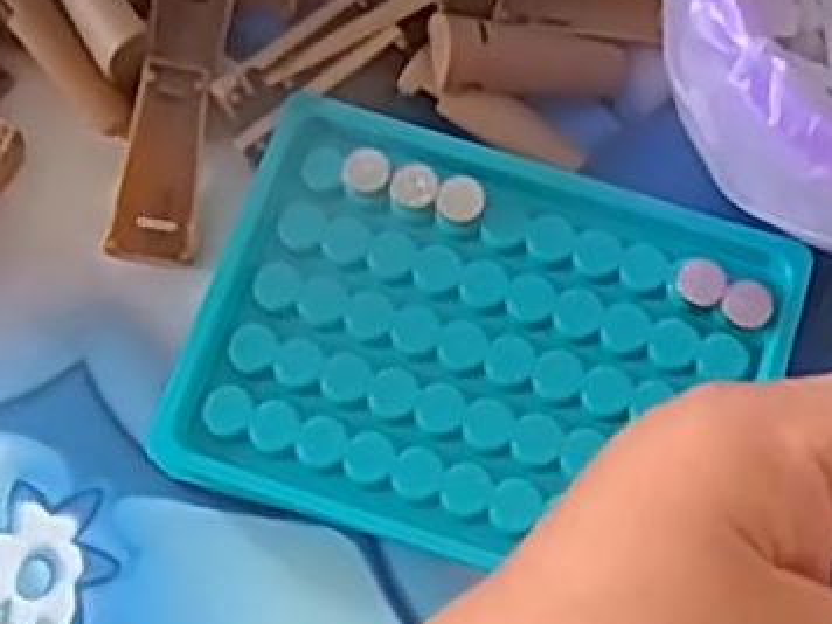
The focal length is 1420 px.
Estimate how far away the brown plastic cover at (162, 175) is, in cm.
35.4
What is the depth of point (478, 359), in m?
0.328
